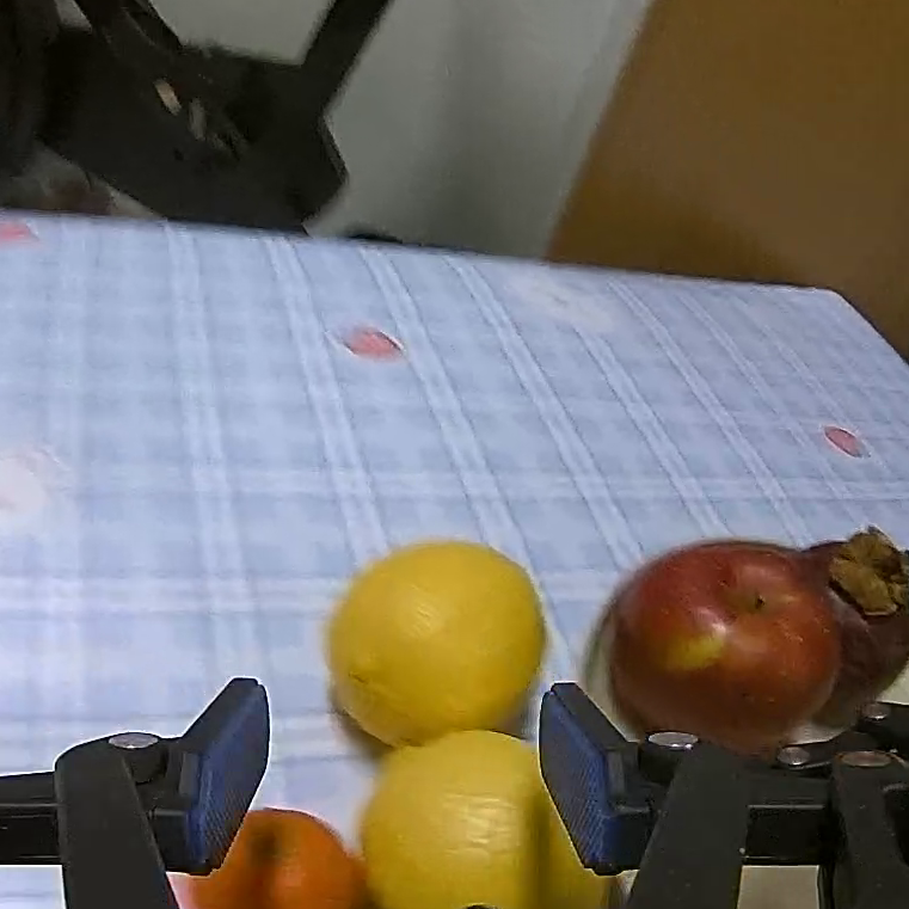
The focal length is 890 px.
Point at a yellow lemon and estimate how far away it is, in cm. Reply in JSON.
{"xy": [431, 639], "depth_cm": 20.6}
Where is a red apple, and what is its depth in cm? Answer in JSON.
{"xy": [724, 650], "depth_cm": 21.9}
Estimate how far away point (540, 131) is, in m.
1.186
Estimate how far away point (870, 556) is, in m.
0.257
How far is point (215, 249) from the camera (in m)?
0.397
